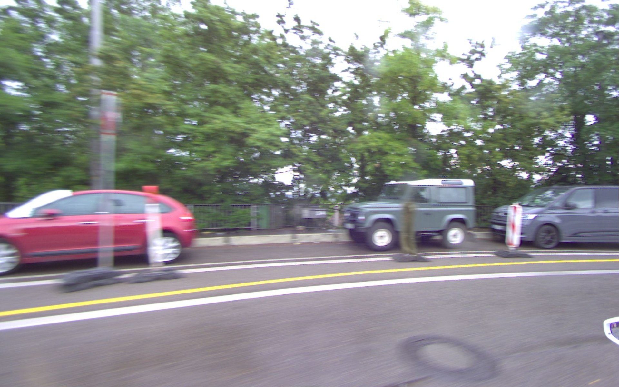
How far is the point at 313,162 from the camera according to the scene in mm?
13724

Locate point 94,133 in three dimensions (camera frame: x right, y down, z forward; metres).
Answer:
(-6.53, -1.81, 9.54)

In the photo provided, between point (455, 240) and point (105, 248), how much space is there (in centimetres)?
866

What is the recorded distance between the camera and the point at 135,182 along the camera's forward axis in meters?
10.4

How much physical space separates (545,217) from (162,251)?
1061 centimetres

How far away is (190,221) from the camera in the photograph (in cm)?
691

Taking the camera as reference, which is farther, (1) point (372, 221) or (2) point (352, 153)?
(2) point (352, 153)

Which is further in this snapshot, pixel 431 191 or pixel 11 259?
pixel 431 191

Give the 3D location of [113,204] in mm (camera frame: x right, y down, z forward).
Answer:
(-3863, 159, 6175)

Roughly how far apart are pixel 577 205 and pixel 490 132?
17.9 feet

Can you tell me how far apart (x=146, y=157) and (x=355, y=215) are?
274 inches

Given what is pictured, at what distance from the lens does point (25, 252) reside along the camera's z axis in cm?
548

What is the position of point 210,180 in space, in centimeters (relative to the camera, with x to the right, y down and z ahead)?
(-373, -55, 1169)

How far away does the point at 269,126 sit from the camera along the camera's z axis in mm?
11460

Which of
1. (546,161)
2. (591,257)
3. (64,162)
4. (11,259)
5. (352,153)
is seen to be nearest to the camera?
(11,259)

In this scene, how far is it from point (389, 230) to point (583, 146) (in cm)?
1405

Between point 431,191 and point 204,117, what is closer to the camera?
point 431,191

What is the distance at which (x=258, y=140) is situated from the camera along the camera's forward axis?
10.3 m

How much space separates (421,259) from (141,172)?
29.3 ft

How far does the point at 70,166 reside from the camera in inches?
385

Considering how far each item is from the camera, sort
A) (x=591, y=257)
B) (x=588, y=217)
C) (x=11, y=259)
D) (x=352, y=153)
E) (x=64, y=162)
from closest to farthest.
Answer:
(x=11, y=259) → (x=591, y=257) → (x=588, y=217) → (x=64, y=162) → (x=352, y=153)

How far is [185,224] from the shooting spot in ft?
22.3

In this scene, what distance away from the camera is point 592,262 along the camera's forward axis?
24.6ft
